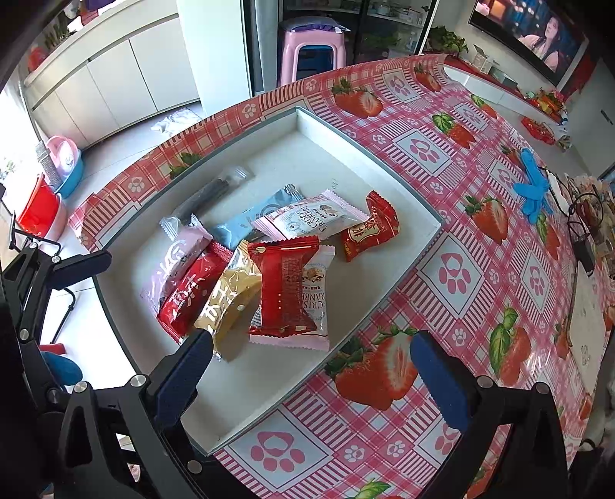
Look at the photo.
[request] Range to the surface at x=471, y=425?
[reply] about 4.4 cm
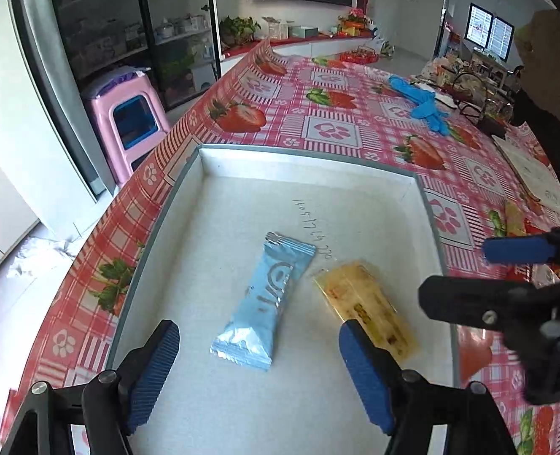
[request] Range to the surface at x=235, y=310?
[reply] about 16.5 cm
